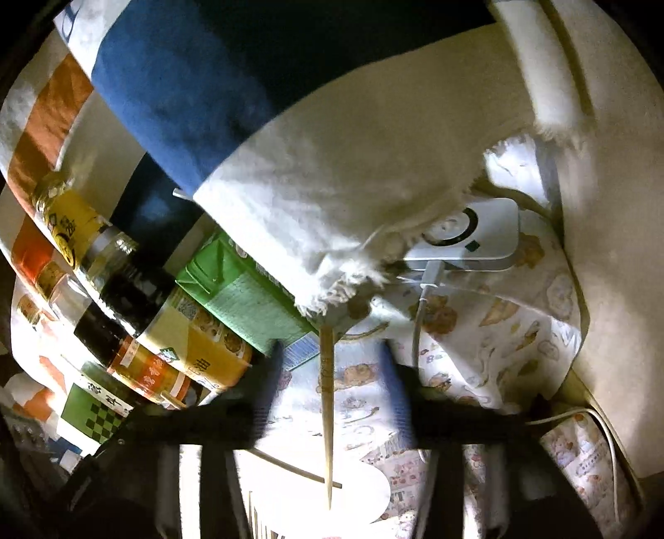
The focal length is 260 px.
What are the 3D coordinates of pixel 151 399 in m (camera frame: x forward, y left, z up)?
(0.199, 0.194, -0.128)

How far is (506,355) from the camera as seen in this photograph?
0.194m

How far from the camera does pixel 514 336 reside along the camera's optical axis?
179mm

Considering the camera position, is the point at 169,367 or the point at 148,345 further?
the point at 169,367

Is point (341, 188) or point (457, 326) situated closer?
point (341, 188)

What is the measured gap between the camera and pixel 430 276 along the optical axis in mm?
151

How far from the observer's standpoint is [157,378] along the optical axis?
19.9cm

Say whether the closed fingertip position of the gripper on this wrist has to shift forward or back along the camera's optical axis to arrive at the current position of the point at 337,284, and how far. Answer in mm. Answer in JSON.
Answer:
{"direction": "back", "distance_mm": 51}

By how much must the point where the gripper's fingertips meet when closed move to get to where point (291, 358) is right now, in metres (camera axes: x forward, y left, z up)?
(0.045, 0.031, -0.020)

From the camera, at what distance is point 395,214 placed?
0.068 metres

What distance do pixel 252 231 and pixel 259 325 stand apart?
9.8cm

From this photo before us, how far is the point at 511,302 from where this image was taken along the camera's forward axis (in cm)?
14.3

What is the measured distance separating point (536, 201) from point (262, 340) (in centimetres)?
21.7

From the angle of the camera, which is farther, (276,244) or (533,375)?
(533,375)

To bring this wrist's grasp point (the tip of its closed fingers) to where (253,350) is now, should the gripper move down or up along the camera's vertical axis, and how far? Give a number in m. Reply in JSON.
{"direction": "down", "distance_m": 0.023}

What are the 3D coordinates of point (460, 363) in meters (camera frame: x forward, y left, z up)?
(0.161, -0.093, -0.061)

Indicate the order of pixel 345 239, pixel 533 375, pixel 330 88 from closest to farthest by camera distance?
1. pixel 330 88
2. pixel 345 239
3. pixel 533 375

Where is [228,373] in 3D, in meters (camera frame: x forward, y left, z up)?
(0.177, 0.081, -0.073)

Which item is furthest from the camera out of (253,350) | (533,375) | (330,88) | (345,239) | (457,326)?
(533,375)

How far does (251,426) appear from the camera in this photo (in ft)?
0.221

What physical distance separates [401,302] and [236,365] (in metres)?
0.132

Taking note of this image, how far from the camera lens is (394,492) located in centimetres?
18.3

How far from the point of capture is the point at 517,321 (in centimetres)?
16.5

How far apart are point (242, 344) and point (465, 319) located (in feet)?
0.541

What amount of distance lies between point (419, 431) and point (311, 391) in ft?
0.397

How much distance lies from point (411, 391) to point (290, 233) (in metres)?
0.062

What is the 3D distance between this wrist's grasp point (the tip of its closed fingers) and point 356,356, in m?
0.038
